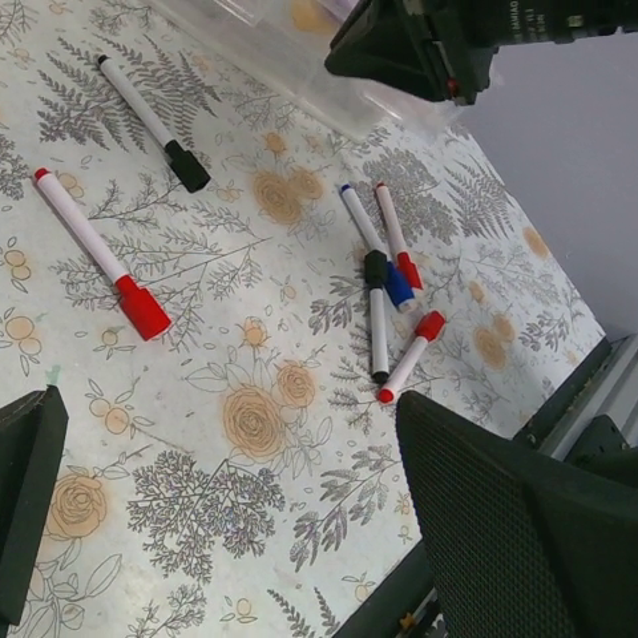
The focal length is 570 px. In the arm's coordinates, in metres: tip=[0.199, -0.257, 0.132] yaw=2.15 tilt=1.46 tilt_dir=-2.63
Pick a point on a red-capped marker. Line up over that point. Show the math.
Red-capped marker: pixel (140, 306)
Spot straight below the gripper: (71, 502)
Offset right in the picture ≈ 0.016 m
Offset up in the picture ≈ 0.097 m
Picture right, in the arm's axes = (cos(yaw), sin(yaw)) = (cos(2.15), sin(2.15)) = (-0.547, 0.837)
Picture up, in the arm's axes = (-sin(yaw), cos(yaw)) = (-0.837, -0.547)
Move = offset right × picture right + offset up × picture up = 0.016 × (-0.547, 0.837) + 0.097 × (-0.837, -0.547) = (-0.090, -0.040) m
New position = tip + move = (0.199, -0.257) + (-0.090, -0.040) = (0.109, -0.297) m
Length of the move = √((-0.090)² + (-0.040)²) = 0.098 m
Lined up before the move (within 0.02 m)? 0.098 ≥ 0.02, so no
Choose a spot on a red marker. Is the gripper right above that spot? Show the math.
Red marker: pixel (399, 249)
Spot straight below the gripper: (71, 502)
Offset right in the picture ≈ 0.222 m
Offset up in the picture ≈ 0.226 m
Picture right, in the arm's axes = (cos(yaw), sin(yaw)) = (cos(2.15), sin(2.15)) = (-0.547, 0.837)
Picture up, in the arm's axes = (-sin(yaw), cos(yaw)) = (-0.837, -0.547)
Move = offset right × picture right + offset up × picture up = 0.222 × (-0.547, 0.837) + 0.226 × (-0.837, -0.547) = (-0.311, 0.062) m
New position = tip + move = (0.199, -0.257) + (-0.311, 0.062) = (-0.112, -0.195) m
Length of the move = √((-0.311)² + 0.062²) = 0.317 m
Lined up (within 0.02 m)? 0.317 ≥ 0.02, so no
